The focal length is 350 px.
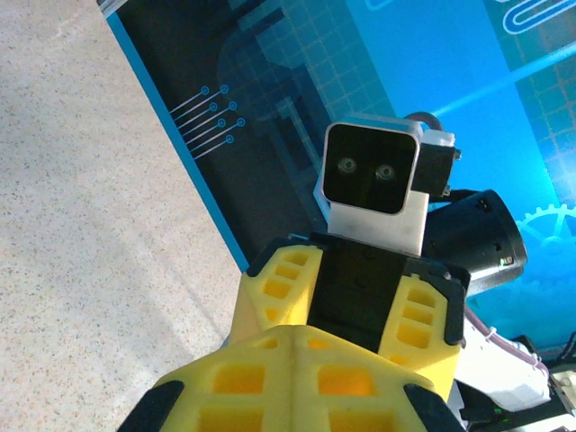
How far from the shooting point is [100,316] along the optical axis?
415 millimetres

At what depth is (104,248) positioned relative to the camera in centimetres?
45.9

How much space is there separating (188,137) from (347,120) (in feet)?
2.145

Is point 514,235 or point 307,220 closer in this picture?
point 514,235

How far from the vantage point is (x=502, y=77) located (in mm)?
590

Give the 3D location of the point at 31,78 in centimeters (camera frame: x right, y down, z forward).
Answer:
(-34.2, -18.2, 46.1)

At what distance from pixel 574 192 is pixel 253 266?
27.36 inches

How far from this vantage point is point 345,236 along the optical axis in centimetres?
18.8

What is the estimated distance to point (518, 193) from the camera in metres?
0.631

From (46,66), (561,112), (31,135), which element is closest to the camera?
(31,135)

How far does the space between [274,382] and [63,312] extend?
1.328 feet

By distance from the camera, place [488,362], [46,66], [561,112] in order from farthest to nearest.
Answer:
[561,112] > [46,66] > [488,362]

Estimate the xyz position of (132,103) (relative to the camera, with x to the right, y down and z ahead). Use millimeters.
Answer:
(-284, -204, 636)

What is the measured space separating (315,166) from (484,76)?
1.095 ft

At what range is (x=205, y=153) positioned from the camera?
75.8 cm

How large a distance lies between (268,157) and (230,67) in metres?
0.192

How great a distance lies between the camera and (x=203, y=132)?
748 mm

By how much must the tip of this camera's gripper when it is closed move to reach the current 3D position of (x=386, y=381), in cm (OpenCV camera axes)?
(1.7, -0.4, -2.9)

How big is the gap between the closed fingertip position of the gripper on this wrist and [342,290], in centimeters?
9.0

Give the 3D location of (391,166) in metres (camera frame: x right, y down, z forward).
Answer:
(0.047, -0.023, 0.161)

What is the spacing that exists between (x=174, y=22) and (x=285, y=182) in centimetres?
39.5

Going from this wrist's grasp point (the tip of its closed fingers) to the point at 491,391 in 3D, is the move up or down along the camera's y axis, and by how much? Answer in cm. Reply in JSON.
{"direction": "down", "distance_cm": 14.7}

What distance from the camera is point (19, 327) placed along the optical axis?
0.337 meters

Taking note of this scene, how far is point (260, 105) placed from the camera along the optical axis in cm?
70.3

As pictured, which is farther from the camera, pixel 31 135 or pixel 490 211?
pixel 31 135

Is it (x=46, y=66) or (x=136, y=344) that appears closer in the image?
(x=136, y=344)

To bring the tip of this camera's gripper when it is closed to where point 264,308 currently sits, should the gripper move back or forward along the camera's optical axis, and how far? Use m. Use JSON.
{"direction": "forward", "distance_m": 0.034}
